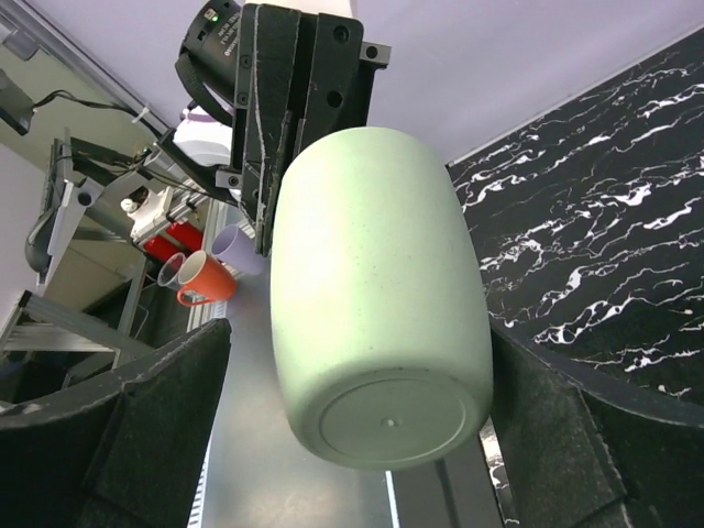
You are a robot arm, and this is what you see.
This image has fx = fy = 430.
Tell me how far into the scene pixel (362, 178) sits, measured from the camera.
Options: 4.1 centimeters | 7.4 centimeters | 23.4 centimeters | 13.1 centimeters
13.1 centimeters
What's the range from the camera to pixel (414, 321)?
Options: 16.4 centimeters | 10.0 centimeters | 26.8 centimeters
10.0 centimeters
How far does the camera sit from pixel (513, 396)?
Options: 19.1 centimeters | 11.1 centimeters
11.1 centimeters
